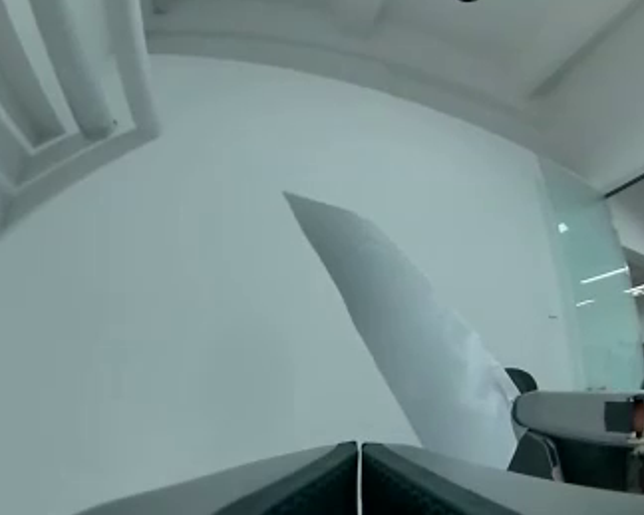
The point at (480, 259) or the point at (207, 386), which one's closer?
the point at (207, 386)

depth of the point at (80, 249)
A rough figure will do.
89 cm

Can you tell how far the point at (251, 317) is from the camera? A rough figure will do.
94 cm

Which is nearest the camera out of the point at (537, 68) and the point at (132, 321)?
the point at (132, 321)

